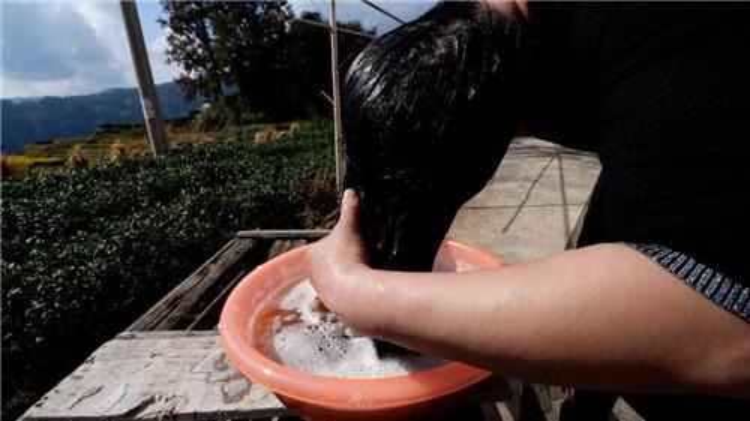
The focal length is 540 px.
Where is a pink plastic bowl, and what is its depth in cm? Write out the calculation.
Pixel: (330, 388)
Edges: (219, 331), (486, 376)
Size in the image = sqrt((486 - 219)^2 + (376 - 331)^2) = 271 px
Real size ≈ 33.0 cm
Distance = focal length * real size / size in the image = 540 * 33.0 / 271 = 65.8 cm
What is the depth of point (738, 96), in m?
0.416
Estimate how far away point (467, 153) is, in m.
0.616
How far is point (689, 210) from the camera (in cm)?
41.7
